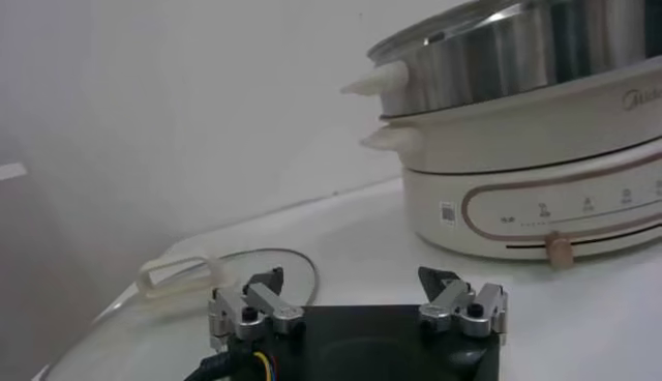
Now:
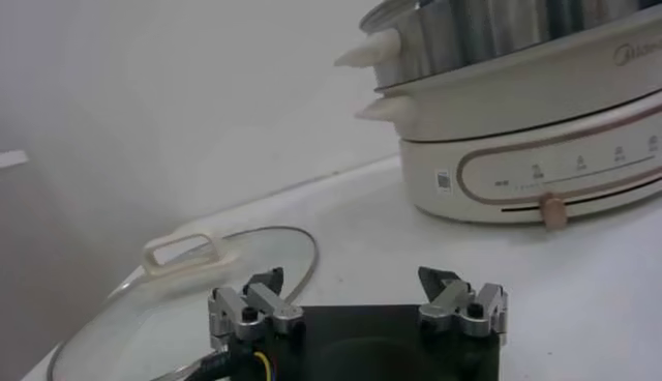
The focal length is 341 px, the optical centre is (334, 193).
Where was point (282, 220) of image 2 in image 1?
[281, 241]
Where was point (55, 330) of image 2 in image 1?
[40, 346]
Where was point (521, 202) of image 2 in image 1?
[527, 240]
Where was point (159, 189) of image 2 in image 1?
[157, 205]
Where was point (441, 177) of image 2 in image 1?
[445, 209]
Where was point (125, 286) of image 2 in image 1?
[117, 306]
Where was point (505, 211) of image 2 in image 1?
[510, 248]
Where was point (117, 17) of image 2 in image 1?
[125, 33]
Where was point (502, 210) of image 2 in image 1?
[507, 247]
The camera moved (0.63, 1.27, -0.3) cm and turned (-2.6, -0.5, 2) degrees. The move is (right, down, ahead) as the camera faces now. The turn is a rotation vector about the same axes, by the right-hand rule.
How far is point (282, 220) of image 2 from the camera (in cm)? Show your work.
Same point in image 1: (281, 241)
Lens distortion: small
Without the rotation = (281, 241) rotated by (2.6, 0.5, -2) degrees = (286, 227)
Disparity in y = 227 − 220 = 7 px, too small to triangulate
Depth ≈ 53.8 cm
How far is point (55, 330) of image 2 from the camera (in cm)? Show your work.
Same point in image 1: (40, 346)
Lens distortion: small
Without the rotation = (40, 346) rotated by (2.6, 0.5, -2) degrees = (56, 336)
Disparity in y = 336 − 330 = 6 px, too small to triangulate
Depth ≈ 71.4 cm
